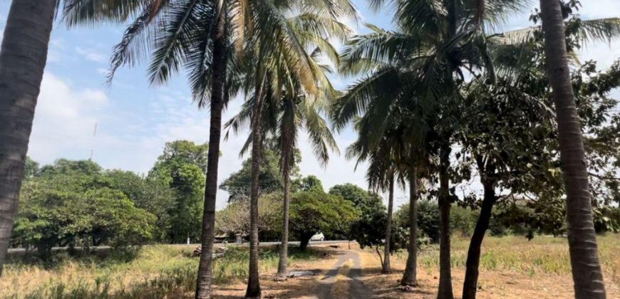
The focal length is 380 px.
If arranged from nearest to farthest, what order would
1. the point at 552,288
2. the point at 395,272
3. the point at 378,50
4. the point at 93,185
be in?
the point at 378,50
the point at 552,288
the point at 395,272
the point at 93,185

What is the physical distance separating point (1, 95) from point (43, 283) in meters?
13.7

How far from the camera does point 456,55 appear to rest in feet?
31.4

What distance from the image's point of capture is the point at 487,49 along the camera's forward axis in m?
8.52

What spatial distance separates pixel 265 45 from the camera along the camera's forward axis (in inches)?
300

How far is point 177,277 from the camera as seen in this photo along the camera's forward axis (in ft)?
42.0

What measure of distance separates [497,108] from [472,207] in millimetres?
2619

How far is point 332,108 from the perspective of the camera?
45.1 ft

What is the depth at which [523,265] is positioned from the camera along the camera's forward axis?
63.4 ft

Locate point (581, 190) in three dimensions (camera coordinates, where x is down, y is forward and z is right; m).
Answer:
(0.41, 3.78, 2.71)

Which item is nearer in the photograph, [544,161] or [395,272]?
[544,161]

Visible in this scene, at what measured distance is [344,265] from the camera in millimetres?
24297

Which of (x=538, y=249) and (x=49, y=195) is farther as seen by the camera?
(x=538, y=249)

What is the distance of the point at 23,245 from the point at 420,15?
86.9 ft

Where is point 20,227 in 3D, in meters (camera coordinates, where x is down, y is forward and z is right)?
(4.09, 19.84, -15.19)

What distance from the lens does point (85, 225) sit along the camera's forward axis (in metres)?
21.4

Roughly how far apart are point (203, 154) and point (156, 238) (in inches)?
693

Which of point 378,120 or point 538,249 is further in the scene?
point 538,249

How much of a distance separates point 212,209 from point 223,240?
3441cm

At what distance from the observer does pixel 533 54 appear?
7.25 meters

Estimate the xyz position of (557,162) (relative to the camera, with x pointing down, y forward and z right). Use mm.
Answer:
(259, 7430, 4861)

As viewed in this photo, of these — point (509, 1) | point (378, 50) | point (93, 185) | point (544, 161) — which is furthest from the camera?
point (93, 185)

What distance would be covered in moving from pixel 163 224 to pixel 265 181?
18.9 meters
